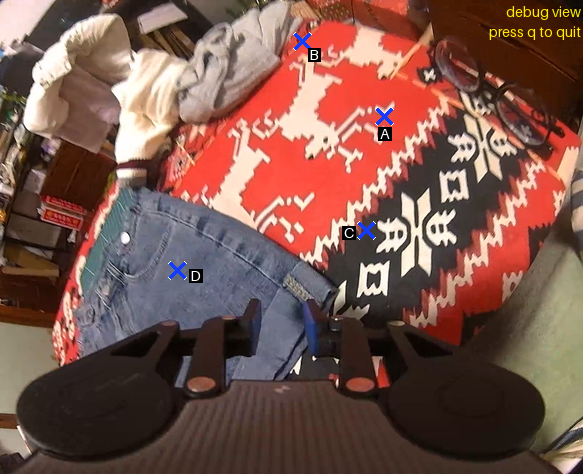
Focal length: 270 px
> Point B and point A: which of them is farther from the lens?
point B
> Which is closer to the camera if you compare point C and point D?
point C
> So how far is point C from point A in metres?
about 0.105m
